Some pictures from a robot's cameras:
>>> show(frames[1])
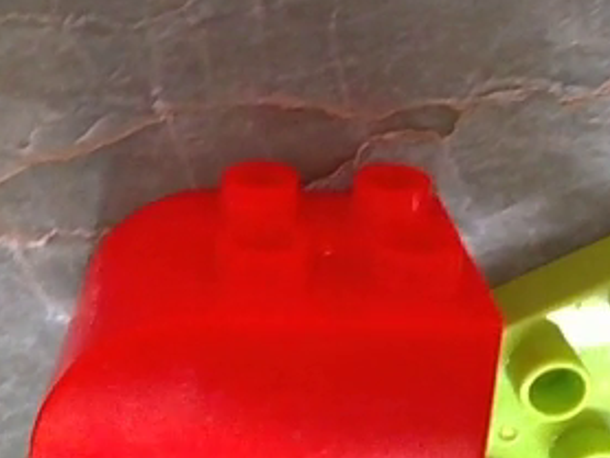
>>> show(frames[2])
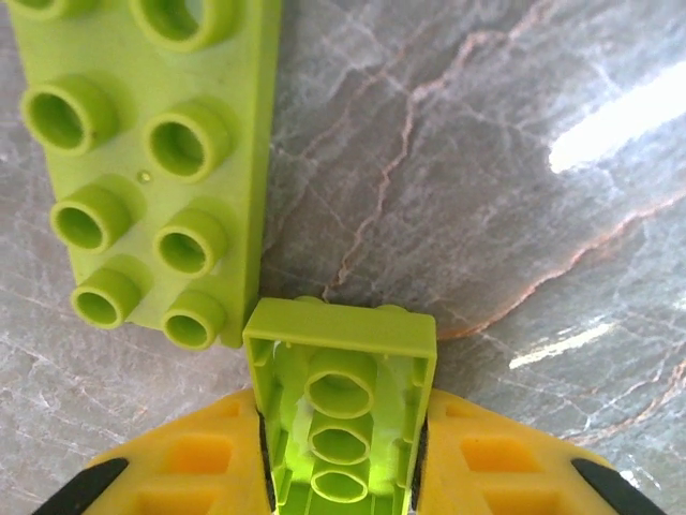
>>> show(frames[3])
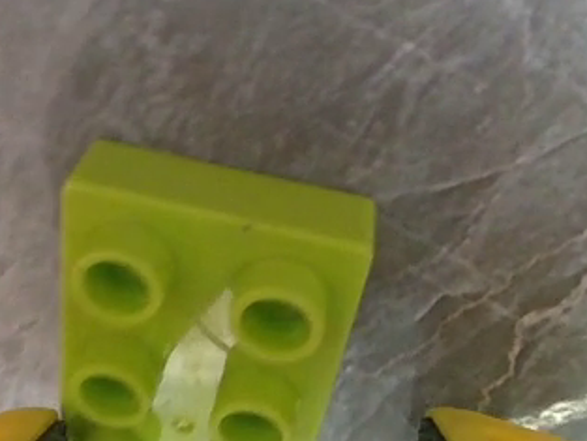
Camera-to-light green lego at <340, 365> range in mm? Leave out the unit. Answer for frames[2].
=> 71
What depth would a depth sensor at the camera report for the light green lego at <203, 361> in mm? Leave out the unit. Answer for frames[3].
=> 82
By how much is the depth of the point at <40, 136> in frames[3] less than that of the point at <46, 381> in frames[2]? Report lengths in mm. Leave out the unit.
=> 31
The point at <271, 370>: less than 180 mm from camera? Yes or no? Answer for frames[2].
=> yes
